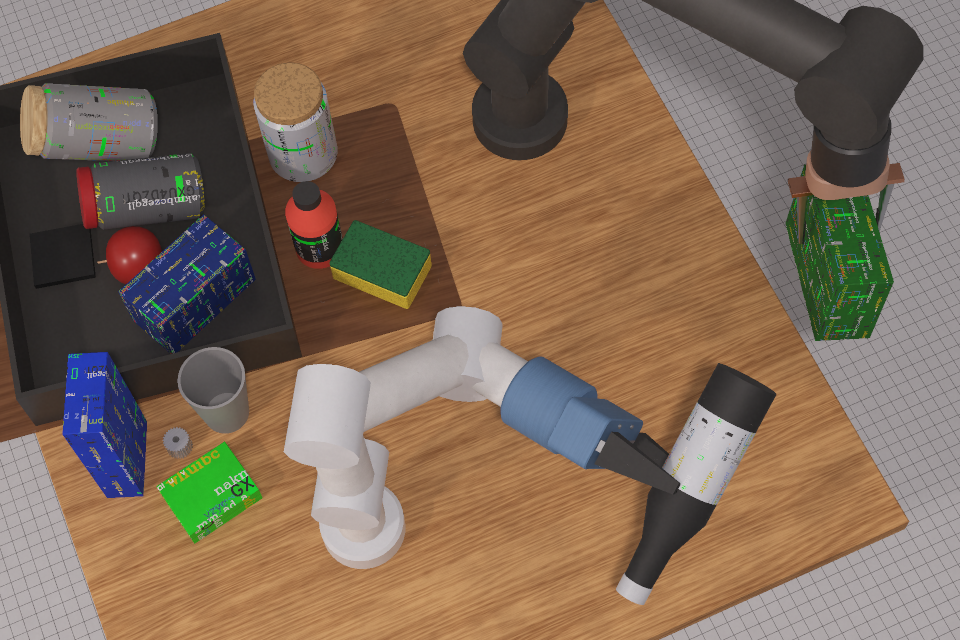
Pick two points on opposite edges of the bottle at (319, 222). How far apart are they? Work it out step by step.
Real size ≈ 5.2 cm
Opposite edges: (290, 230), (337, 218)
Size in the image = sqrt((337 - 290)^2 + (230 - 218)^2) = 49 px
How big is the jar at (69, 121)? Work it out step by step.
Real size ≈ 14.9 cm
Opposite edges: (20, 119), (157, 125)
Size in the image = sqrt((157 - 20)^2 + (125 - 119)^2) = 137 px
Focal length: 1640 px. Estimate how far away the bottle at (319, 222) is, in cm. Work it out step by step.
Distance = focal length * real size / size in the image = 1640 * 5.2 / 49 = 174.0 cm
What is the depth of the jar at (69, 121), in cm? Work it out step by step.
Distance = focal length * real size / size in the image = 1640 * 14.9 / 137 = 178.4 cm
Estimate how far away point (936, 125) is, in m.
2.759
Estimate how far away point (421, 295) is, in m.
1.848
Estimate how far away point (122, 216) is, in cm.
181.1
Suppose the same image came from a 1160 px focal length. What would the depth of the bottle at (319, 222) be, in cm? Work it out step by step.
Distance = focal length * real size / size in the image = 1160 * 5.2 / 49 = 123.1 cm
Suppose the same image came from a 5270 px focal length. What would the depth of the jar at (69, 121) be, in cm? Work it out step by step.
Distance = focal length * real size / size in the image = 5270 * 14.9 / 137 = 573.2 cm
